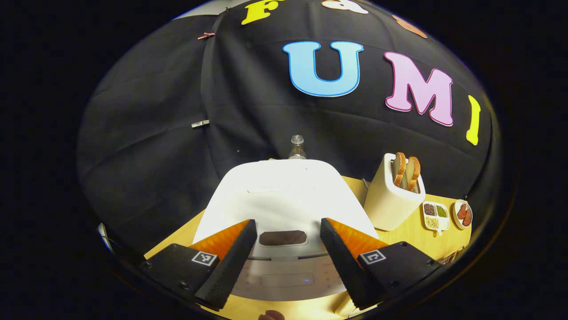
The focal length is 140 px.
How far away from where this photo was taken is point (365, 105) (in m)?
0.43

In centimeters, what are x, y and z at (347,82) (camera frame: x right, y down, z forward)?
(23.5, -34.3, 41.6)

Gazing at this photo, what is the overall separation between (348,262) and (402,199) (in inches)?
10.40

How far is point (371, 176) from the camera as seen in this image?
1.840ft

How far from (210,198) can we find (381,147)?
41.04 inches

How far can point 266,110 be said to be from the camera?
60.9 centimetres

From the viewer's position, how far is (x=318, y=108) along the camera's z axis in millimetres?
516

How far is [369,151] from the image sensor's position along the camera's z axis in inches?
20.18

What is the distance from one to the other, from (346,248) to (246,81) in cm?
74.5

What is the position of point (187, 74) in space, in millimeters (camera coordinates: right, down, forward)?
(-537, -550, 491)

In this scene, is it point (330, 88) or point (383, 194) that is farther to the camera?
point (330, 88)

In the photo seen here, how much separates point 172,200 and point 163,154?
311mm

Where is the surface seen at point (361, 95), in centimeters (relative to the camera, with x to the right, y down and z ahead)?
(28.7, -28.5, 41.9)

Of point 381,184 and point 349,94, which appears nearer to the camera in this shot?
point 381,184

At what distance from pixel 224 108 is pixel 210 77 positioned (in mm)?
249

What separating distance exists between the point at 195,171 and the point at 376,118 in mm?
963

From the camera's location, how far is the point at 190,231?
0.31 m

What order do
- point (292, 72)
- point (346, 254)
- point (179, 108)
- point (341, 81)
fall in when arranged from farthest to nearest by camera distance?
point (179, 108)
point (292, 72)
point (341, 81)
point (346, 254)

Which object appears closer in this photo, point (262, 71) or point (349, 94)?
point (349, 94)

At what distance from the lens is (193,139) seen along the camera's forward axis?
0.68 meters

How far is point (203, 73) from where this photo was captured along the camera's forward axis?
0.56 meters

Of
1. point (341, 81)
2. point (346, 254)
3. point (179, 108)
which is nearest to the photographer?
point (346, 254)

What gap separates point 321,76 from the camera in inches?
17.55
